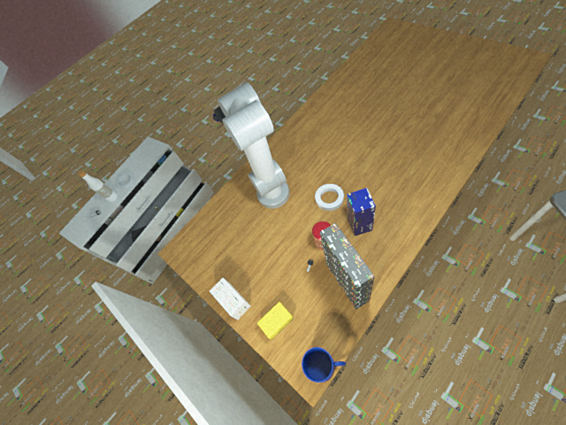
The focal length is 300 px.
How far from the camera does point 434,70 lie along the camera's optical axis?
1.501 metres

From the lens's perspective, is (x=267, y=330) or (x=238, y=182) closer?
(x=267, y=330)

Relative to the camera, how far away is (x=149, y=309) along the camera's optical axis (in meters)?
1.347

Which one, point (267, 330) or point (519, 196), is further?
point (519, 196)

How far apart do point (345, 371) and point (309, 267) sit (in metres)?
0.868

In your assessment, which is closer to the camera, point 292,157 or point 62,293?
point 292,157

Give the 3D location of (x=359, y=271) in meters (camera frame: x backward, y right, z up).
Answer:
(-0.805, 0.204, -0.157)

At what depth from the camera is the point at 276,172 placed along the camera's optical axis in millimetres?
1169

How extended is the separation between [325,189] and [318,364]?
2.157 feet

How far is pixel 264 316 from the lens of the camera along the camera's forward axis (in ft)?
3.416

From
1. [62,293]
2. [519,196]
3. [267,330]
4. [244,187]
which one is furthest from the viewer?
[62,293]

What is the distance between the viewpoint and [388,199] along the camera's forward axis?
1.208m

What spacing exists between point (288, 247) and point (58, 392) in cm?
188.1

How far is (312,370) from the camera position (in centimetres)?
96.5

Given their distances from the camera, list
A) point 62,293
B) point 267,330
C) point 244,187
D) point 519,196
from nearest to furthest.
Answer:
point 267,330 < point 244,187 < point 519,196 < point 62,293

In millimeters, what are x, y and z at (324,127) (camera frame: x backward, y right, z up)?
(-1464, 200, 414)

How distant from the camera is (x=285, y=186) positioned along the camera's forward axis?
1.296 meters

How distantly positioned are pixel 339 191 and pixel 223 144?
66.82 inches

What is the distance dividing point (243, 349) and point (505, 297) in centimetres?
151.0

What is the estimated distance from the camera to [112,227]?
162.7 cm

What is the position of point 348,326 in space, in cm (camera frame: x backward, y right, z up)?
(-101.1, 22.1, -38.1)

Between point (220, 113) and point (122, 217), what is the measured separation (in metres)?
0.911

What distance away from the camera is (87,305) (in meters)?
2.156
